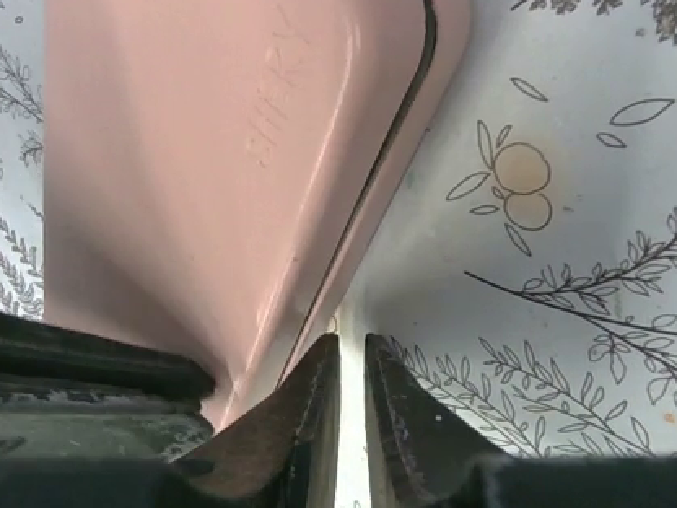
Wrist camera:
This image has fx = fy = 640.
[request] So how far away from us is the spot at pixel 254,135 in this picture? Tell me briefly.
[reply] The spot at pixel 254,135 sits about 0.10 m away.
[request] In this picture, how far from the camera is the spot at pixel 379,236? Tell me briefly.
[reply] The camera is 0.14 m from the spot at pixel 379,236.
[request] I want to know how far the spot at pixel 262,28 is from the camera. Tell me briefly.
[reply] 0.09 m or so.
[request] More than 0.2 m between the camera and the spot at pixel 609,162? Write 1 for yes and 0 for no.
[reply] 0
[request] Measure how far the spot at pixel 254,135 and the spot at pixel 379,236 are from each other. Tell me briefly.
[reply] Around 0.04 m, point to point.
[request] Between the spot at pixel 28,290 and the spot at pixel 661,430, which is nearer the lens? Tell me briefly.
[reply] Should be the spot at pixel 661,430.
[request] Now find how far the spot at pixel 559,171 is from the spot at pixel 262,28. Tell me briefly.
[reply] 0.05 m or so.
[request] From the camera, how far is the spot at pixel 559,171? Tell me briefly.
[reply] The depth is 0.11 m.
